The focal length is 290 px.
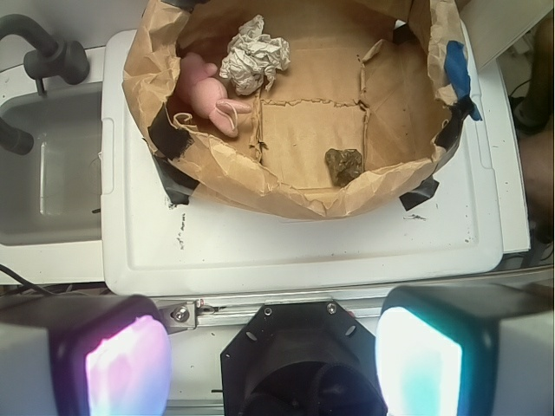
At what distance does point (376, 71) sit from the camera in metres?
0.29

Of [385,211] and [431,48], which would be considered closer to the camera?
[431,48]

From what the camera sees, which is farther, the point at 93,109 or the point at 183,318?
the point at 93,109

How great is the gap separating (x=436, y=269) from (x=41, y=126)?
0.50 meters

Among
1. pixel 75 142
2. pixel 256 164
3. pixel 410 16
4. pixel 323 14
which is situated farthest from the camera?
pixel 75 142

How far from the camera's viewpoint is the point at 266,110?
293mm

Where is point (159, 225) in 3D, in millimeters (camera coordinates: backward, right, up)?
(-299, -109, -14)

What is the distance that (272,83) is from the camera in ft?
0.92

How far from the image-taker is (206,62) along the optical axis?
0.29 m

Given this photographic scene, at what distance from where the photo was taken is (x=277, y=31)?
29.8 cm

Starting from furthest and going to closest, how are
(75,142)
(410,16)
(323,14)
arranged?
1. (75,142)
2. (323,14)
3. (410,16)

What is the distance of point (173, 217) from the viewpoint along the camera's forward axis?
299 millimetres

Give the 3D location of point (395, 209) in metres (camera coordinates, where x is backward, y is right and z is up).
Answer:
(-0.291, 0.135, 0.003)

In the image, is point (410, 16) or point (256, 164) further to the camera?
point (410, 16)

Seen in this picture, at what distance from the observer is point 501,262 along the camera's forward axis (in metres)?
0.28

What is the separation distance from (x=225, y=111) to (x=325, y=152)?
0.347ft

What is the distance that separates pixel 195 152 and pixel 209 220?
131mm

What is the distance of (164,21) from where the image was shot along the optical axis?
197 mm

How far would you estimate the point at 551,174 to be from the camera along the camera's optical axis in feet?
1.10

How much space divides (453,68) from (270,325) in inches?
9.92

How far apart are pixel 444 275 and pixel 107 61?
0.44 meters

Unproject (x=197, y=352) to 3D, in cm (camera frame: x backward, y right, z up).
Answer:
(-28.6, -6.8, -14.3)

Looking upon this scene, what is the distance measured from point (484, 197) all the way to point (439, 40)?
0.595 ft
